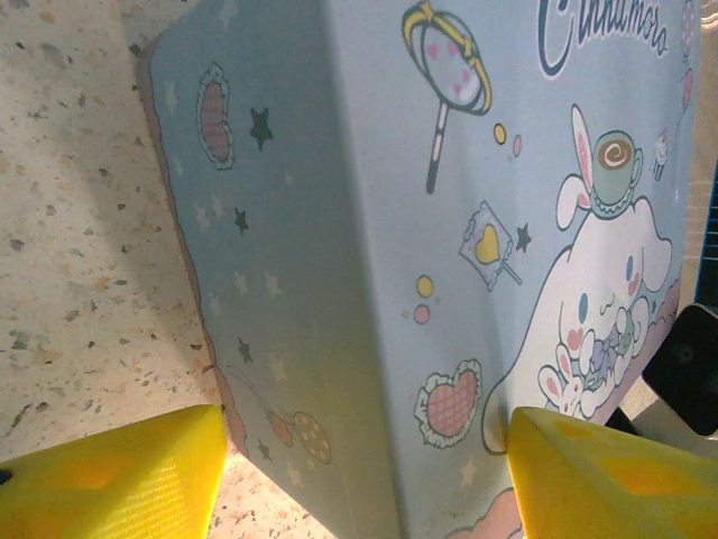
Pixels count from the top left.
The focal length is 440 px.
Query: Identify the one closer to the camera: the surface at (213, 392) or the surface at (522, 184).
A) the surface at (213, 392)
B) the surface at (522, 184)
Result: B)
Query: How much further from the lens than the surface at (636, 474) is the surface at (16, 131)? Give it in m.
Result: 0.022 metres.
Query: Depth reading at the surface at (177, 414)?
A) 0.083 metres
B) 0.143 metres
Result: A)
